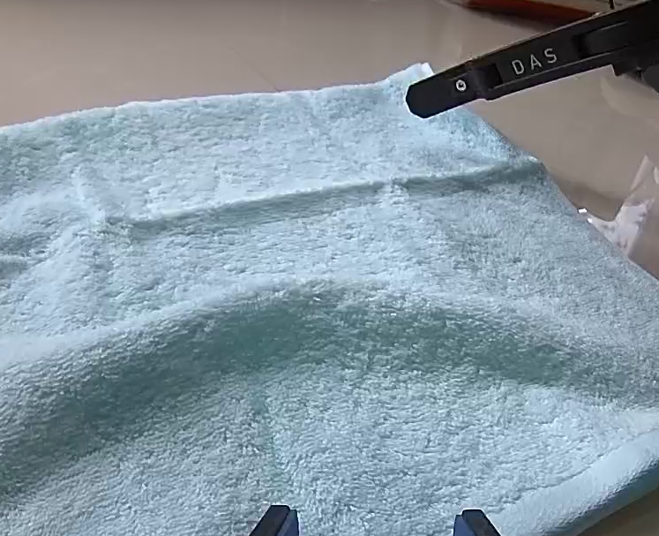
Operator: Tell me the distance from the viewpoint to the light-blue towel seen at (273, 314). (in inches)
Robot: about 7.9 inches
Operator: Tell me the distance from the viewpoint to the spot at (516, 79). (in inches)
Robot: about 9.7 inches
Operator: Tell me the distance from the viewpoint to the spot at (41, 479). (in inches)
Robot: about 6.1 inches
Operator: Tell me the distance from the viewpoint to the spot at (490, 356). (in inches)
Robot: about 8.2 inches
